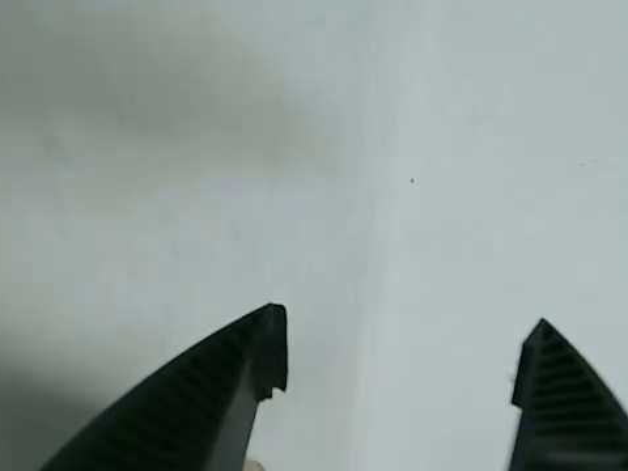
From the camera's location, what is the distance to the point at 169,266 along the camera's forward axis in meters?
0.196

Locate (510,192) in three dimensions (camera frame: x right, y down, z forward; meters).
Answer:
(0.063, -0.014, 0.190)

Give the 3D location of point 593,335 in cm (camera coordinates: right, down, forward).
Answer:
(9.7, 3.5, 20.4)

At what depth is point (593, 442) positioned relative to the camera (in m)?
0.088

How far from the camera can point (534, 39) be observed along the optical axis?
0.177 metres

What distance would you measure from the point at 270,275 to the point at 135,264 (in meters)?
0.045

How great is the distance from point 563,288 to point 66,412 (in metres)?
0.179

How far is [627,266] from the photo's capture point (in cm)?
19.7

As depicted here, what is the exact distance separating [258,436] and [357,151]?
0.110 meters

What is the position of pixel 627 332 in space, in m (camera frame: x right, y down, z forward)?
(0.108, 0.034, 0.204)

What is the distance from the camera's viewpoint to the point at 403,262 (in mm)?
196

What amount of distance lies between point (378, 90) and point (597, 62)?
66mm

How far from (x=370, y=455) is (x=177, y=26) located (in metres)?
0.161

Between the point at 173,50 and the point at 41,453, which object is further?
the point at 41,453

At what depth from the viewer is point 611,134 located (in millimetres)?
184

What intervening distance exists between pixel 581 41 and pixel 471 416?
0.429 ft

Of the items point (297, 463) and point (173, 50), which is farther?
point (297, 463)

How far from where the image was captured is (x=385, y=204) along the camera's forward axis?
0.625 feet

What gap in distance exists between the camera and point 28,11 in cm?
17.4

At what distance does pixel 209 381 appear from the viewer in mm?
105
